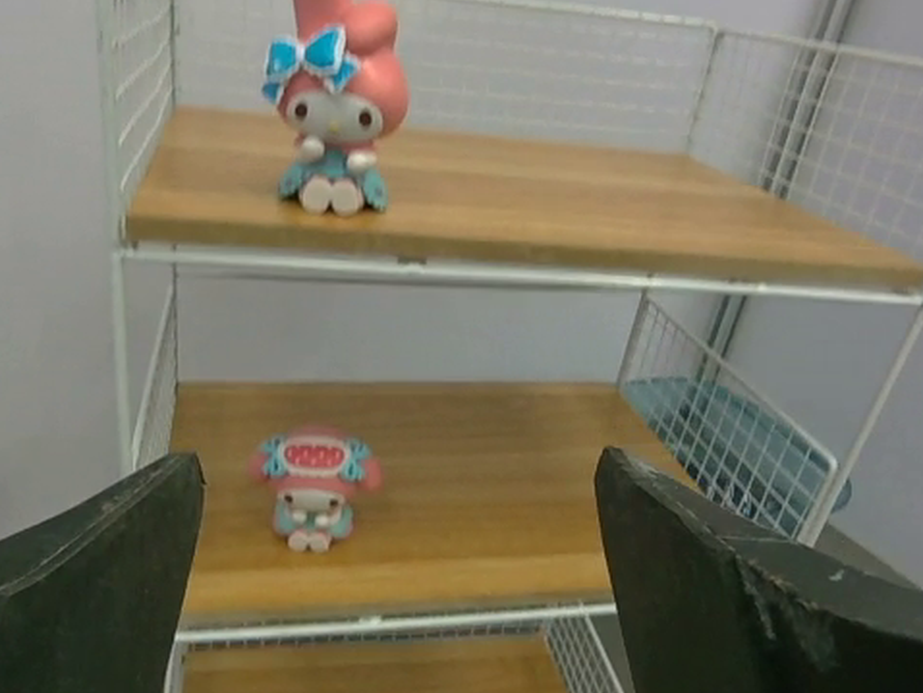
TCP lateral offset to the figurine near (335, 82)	left: 19mm
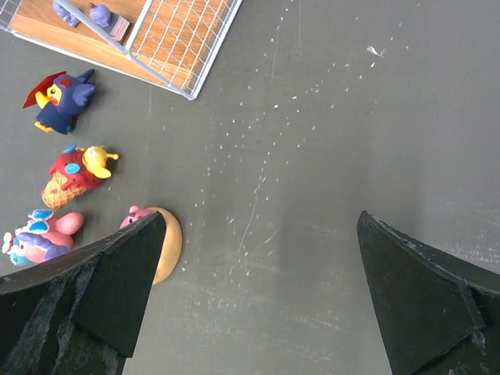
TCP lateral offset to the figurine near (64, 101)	left: 191mm
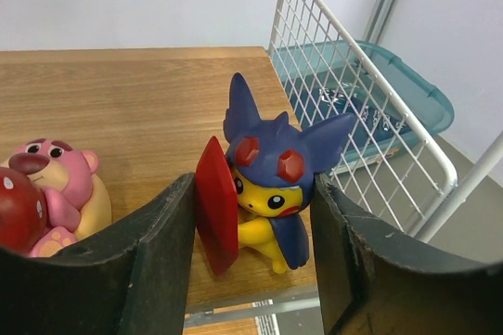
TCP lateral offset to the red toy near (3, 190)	left: 75mm
